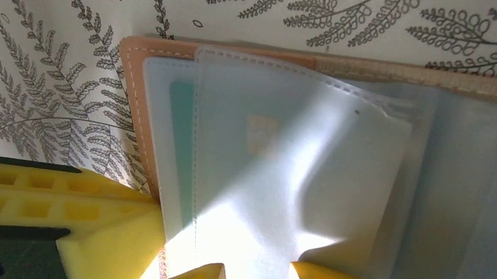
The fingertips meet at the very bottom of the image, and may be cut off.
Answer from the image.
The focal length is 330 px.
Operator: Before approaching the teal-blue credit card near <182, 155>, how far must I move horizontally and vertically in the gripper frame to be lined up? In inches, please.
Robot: It's 0.9 inches left and 1.2 inches up in the gripper's frame.
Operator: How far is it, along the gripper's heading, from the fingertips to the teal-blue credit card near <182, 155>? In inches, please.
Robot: Roughly 0.8 inches ahead of the tips.
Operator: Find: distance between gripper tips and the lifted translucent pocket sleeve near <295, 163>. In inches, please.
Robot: About 1.4 inches straight-line.
